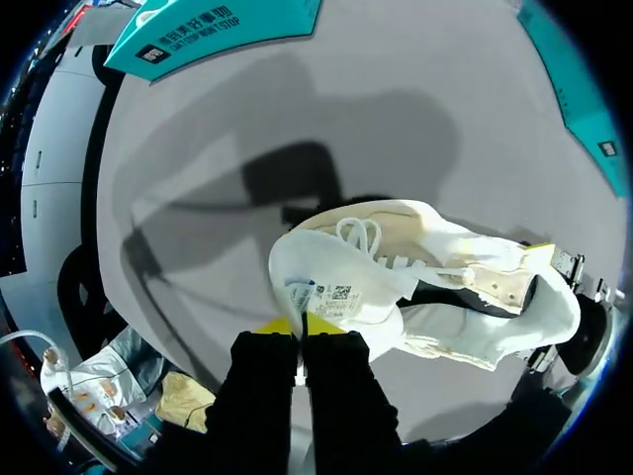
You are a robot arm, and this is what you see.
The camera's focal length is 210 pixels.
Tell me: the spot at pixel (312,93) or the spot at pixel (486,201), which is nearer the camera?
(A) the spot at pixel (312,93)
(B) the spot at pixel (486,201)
(B) the spot at pixel (486,201)
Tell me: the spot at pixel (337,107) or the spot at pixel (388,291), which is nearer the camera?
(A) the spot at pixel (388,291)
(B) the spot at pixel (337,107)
(A) the spot at pixel (388,291)
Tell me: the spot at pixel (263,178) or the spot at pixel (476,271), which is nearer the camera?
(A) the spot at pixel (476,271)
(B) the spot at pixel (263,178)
(A) the spot at pixel (476,271)
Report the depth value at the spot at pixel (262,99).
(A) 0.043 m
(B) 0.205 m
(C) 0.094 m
(B) 0.205 m
